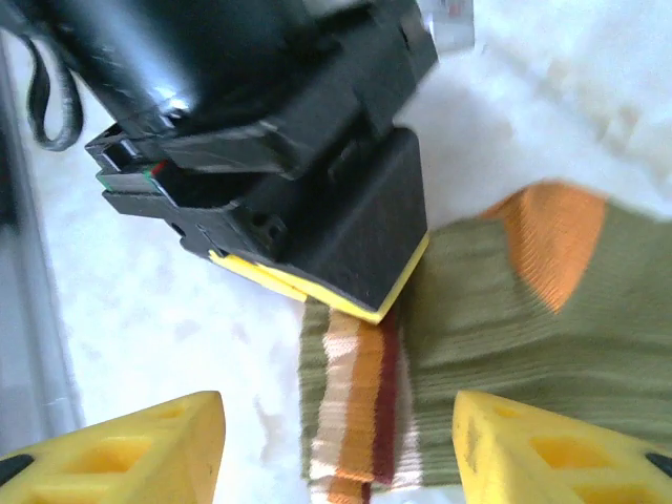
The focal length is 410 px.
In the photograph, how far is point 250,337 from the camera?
7.24 inches

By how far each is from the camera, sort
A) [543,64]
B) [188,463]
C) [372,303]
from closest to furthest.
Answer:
1. [188,463]
2. [372,303]
3. [543,64]

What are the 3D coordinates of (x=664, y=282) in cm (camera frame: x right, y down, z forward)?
(11.0, 0.9, 13.7)

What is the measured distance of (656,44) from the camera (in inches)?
6.97

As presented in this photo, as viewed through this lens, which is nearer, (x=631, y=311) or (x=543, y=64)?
(x=631, y=311)

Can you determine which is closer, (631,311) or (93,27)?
(93,27)

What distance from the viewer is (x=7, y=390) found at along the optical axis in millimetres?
212

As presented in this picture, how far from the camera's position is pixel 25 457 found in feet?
0.200

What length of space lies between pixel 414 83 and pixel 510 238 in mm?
84

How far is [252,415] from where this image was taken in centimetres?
17.2

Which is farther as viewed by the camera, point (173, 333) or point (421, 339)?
point (173, 333)

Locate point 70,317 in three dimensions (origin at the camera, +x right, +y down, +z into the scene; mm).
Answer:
(-140, 32, 216)

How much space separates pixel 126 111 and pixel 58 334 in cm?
17.6

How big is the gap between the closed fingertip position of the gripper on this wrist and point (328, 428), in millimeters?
39

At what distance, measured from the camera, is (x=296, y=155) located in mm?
73

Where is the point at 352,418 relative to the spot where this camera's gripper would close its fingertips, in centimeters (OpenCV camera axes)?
(0.4, 1.4, 3.3)

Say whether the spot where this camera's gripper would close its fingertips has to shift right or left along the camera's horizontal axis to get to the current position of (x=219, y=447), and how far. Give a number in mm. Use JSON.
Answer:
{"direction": "left", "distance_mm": 26}

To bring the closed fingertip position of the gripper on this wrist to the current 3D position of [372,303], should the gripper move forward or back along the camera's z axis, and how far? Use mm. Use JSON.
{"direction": "forward", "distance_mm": 29}

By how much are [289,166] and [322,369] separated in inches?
3.37

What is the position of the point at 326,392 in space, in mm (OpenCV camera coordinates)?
(-3, 44, 135)

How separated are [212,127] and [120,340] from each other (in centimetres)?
16.2

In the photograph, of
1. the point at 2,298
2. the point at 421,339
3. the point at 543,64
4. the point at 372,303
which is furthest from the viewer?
the point at 2,298

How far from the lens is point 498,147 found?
18.2 cm

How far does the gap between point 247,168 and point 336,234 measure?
0.032 meters

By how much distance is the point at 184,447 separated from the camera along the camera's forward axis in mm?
66

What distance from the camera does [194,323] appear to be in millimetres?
194

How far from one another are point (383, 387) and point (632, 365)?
82 millimetres
